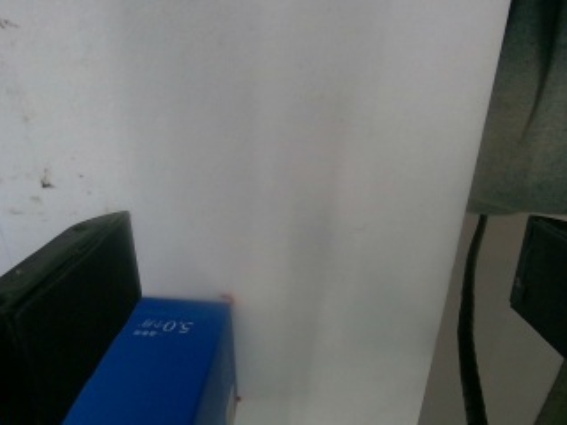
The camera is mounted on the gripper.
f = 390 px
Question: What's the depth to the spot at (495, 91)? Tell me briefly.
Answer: Roughly 32.0 cm from the viewpoint.

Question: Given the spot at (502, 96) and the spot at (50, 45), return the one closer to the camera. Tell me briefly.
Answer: The spot at (50, 45) is closest.

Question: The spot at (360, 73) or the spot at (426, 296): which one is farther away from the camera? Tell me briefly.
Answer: It's the spot at (426, 296).

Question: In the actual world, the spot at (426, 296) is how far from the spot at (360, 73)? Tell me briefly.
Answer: It's about 14.7 cm.

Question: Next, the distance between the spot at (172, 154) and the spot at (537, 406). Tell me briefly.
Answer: I'd say 133.9 cm.

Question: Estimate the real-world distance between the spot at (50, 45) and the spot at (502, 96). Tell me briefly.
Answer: About 32.7 cm.

